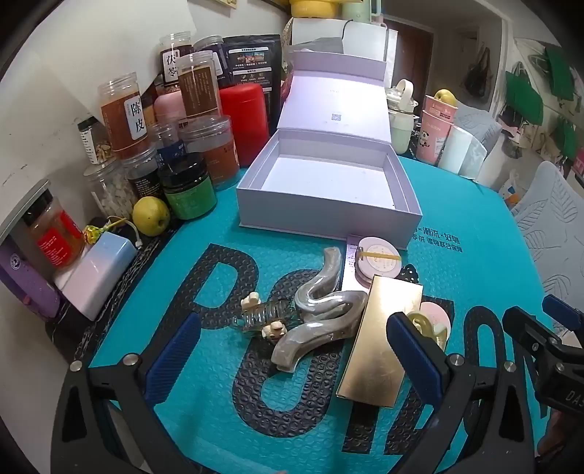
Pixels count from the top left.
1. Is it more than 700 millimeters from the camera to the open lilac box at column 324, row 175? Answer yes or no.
No
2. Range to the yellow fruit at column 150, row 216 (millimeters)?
250
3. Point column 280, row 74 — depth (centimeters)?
38.8
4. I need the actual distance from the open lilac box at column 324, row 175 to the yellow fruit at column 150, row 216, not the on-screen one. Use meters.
0.283
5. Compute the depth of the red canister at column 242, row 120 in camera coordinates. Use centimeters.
33.2
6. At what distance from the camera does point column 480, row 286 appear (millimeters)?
222
